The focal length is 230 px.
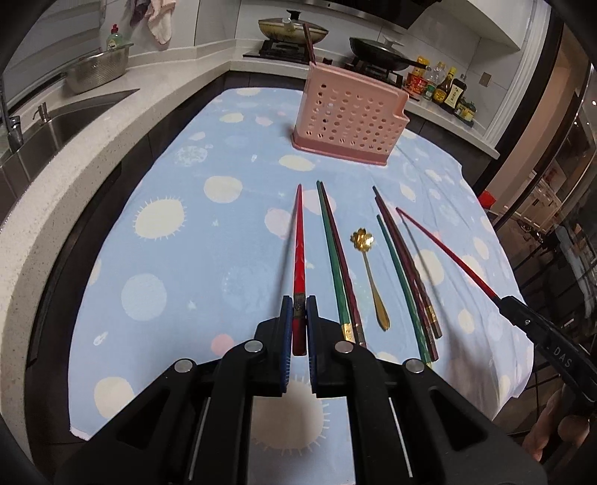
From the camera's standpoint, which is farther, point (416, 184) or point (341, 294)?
point (416, 184)

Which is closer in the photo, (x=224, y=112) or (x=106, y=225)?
(x=106, y=225)

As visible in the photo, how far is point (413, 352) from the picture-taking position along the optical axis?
0.631ft

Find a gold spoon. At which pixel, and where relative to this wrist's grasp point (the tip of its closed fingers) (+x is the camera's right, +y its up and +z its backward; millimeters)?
(369, 272), offset (78, 1, -111)

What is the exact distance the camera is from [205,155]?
0.301m

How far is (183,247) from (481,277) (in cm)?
42.4

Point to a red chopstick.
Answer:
(299, 257)

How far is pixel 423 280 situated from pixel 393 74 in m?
1.097

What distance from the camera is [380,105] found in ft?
0.975

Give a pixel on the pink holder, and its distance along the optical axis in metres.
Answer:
(349,116), 0.313 metres

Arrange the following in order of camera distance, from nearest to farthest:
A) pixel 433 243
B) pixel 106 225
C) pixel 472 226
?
pixel 106 225
pixel 433 243
pixel 472 226

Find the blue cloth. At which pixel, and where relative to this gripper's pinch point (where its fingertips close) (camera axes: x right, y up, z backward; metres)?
(179, 276), offset (-0.111, 0.002, -0.061)

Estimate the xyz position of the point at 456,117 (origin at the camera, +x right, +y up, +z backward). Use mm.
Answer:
(909, 716, -944)

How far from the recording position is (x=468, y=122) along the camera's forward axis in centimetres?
91.1

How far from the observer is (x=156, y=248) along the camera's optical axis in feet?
0.664

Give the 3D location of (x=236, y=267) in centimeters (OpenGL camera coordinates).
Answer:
(-6.0, -2.4, -21.2)

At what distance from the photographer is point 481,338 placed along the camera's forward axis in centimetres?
21.3

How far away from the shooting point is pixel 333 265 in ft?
0.773

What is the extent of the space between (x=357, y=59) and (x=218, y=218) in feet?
3.759

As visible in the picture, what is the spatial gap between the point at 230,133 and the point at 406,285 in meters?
0.355

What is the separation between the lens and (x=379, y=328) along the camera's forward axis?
0.203 metres
